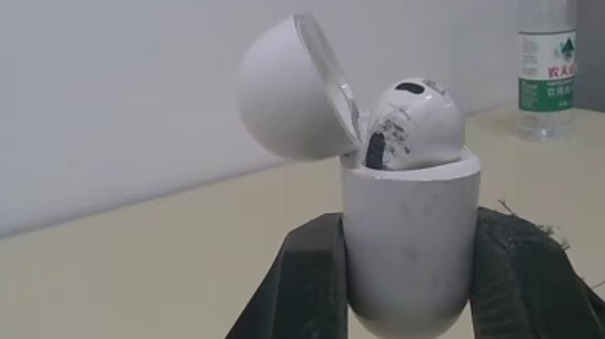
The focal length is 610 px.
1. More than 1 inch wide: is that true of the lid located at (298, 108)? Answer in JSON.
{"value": false}
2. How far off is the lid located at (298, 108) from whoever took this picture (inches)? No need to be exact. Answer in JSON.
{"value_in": 3}
